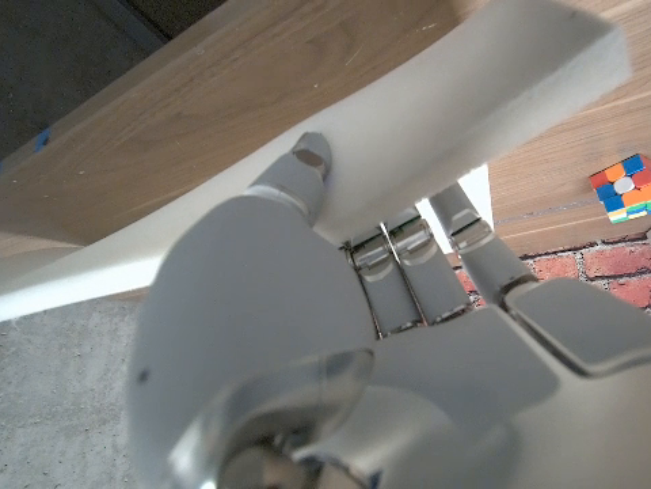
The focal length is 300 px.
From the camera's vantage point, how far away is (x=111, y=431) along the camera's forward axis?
888 millimetres

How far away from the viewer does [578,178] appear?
1.220 ft

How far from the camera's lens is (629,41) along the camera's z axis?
19.8 centimetres

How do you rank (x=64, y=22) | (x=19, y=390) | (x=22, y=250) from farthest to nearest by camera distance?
(x=64, y=22), (x=19, y=390), (x=22, y=250)

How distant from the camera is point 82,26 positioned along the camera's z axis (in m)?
0.982

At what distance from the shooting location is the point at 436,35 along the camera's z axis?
0.651ft

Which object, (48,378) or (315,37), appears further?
(48,378)

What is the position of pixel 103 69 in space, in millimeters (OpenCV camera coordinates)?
(-666, -487, 1015)

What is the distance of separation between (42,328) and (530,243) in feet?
3.829

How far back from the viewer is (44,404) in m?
0.788

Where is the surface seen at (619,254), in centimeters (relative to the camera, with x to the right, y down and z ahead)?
(65.9, 2.1, 60.3)

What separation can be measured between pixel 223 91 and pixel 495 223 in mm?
467

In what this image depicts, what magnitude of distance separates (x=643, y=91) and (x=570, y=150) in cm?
7.9

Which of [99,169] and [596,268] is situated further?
[596,268]

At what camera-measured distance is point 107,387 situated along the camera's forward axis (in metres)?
0.901

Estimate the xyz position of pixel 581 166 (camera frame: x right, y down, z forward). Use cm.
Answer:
(32.0, -9.0, 34.4)

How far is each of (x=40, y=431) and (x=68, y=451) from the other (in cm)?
8.4

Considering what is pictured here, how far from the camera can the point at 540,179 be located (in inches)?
14.72

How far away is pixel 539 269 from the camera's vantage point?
2.216 feet

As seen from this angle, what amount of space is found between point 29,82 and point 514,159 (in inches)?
44.46

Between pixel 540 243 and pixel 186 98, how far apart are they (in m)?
0.704

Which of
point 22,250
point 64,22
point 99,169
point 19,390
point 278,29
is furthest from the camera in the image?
point 64,22

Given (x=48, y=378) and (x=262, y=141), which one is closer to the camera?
(x=262, y=141)
